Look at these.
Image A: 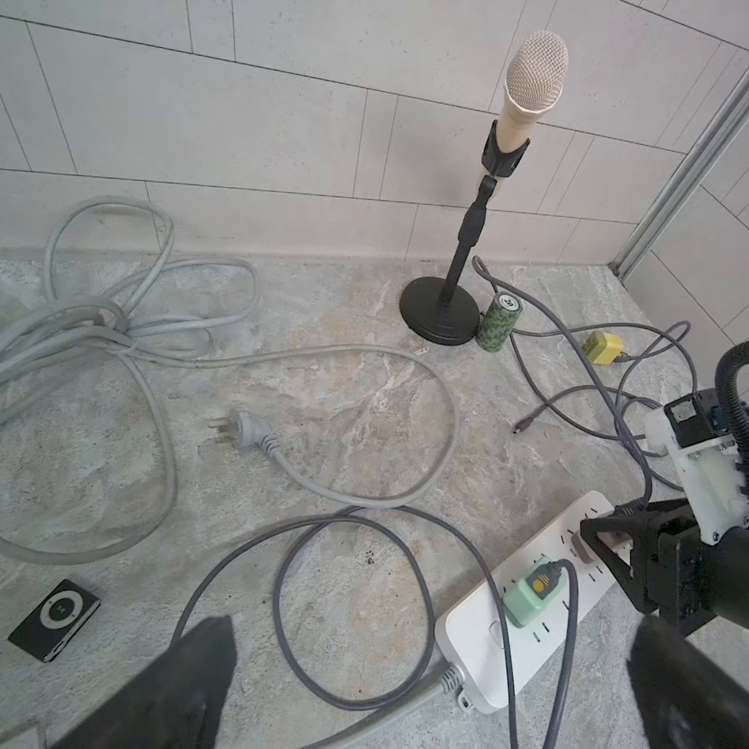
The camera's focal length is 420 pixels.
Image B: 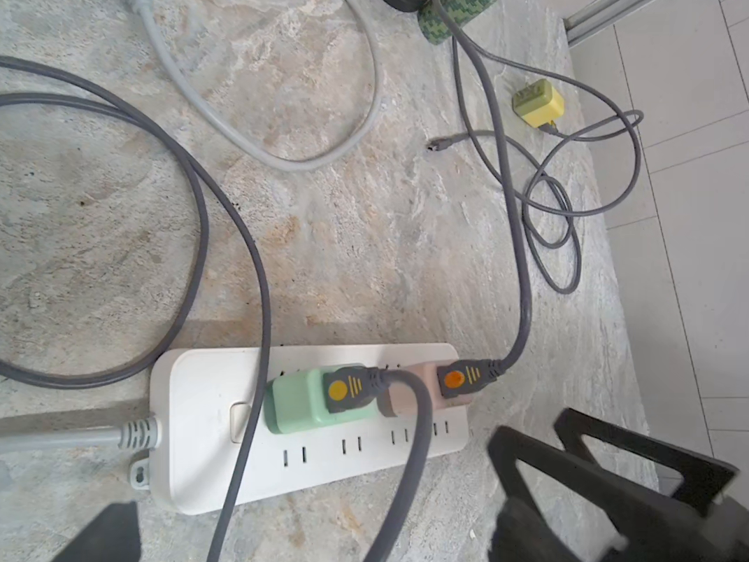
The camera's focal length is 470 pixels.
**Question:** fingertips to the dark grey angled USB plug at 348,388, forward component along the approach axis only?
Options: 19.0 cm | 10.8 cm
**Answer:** 10.8 cm

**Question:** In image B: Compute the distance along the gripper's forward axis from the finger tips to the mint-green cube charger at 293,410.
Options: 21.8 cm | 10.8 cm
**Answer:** 10.8 cm

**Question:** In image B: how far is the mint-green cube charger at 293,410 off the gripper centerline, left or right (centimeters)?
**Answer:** Left: 1.0 cm.

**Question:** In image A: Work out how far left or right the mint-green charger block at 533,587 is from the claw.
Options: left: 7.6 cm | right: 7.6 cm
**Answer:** right: 7.6 cm

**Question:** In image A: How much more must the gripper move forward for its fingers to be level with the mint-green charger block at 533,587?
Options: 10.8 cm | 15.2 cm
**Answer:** 15.2 cm

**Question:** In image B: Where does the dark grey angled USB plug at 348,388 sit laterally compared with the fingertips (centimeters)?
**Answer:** Right: 1.6 cm.

